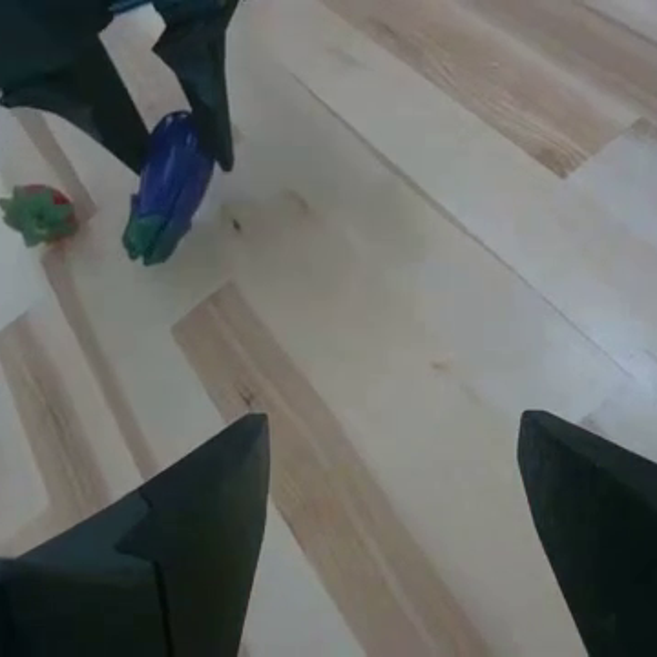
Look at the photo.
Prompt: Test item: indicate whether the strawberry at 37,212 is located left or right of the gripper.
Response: Left.

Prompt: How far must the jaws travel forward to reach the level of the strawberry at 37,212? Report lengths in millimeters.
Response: About 224mm.

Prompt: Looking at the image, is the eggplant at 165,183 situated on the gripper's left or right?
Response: Left.

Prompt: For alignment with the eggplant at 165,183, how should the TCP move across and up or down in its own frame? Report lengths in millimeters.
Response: Left: 94mm and up: 22mm.

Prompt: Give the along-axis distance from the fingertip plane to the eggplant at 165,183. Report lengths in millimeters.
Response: About 192mm.

